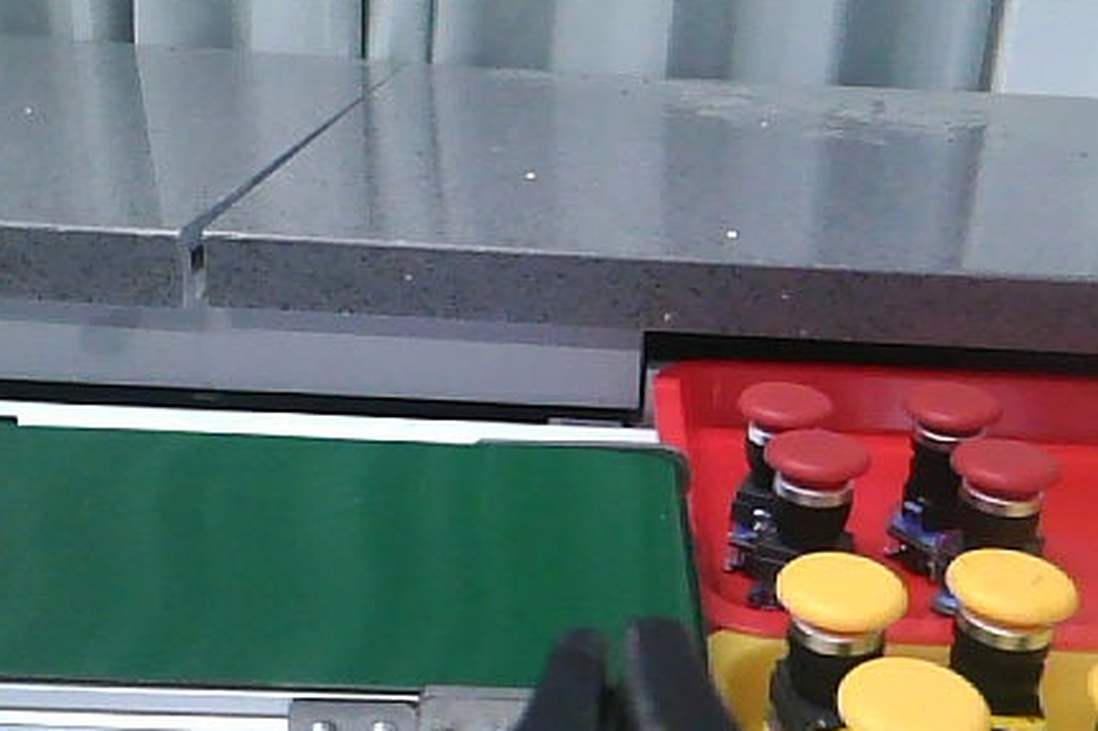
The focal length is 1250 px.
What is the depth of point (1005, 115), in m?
1.07
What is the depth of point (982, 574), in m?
0.38
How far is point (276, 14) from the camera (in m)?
1.19
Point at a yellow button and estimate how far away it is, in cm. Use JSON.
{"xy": [905, 704], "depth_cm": 31.9}
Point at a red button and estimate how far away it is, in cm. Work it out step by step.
Position in the image: (813, 459)
Edges: (768, 458), (867, 458)
Size in pixels = 867 - 768 = 99 px
Physical size ≈ 3.5 cm
Depth = focal length × physical size / size in pixels = 1250 × 3.5 / 99 = 44.2 cm
